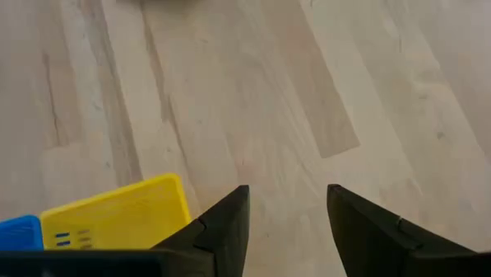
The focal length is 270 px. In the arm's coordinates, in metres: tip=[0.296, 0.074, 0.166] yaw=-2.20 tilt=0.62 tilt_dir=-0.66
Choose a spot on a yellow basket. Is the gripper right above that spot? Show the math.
Yellow basket: at (126, 218)
Spot straight below the gripper: (268, 211)
Offset right in the picture ≈ -0.138 m
Offset up in the picture ≈ -0.009 m
Picture right, in the arm's axes = (cos(yaw), sin(yaw)) = (cos(-2.20), sin(-2.20)) = (-0.589, -0.808)
Picture up, in the arm's axes = (-sin(yaw), cos(yaw)) = (0.808, -0.589)
Move = offset right × picture right + offset up × picture up = -0.138 × (-0.589, -0.808) + (-0.009) × (0.808, -0.589) = (0.074, 0.117) m
Goal = tip + move = (0.296, 0.074) + (0.074, 0.117) = (0.370, 0.191) m
Distance to move = √(0.074² + 0.117²) = 0.138 m
Lined up (within 0.02 m)? 0.138 ≥ 0.02, so no
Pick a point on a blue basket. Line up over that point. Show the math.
Blue basket: at (20, 237)
Spot straight below the gripper: (268, 211)
Offset right in the picture ≈ -0.204 m
Offset up in the picture ≈ -0.024 m
Picture right, in the arm's axes = (cos(yaw), sin(yaw)) = (cos(-2.20), sin(-2.20)) = (-0.589, -0.808)
Picture up, in the arm's axes = (-sin(yaw), cos(yaw)) = (0.808, -0.589)
Move = offset right × picture right + offset up × picture up = -0.204 × (-0.589, -0.808) + (-0.024) × (0.808, -0.589) = (0.101, 0.179) m
Goal = tip + move = (0.296, 0.074) + (0.101, 0.179) = (0.397, 0.253) m
Distance to move = √(0.101² + 0.179²) = 0.206 m
Lined up already (within 0.02 m)? 0.206 ≥ 0.02, so no
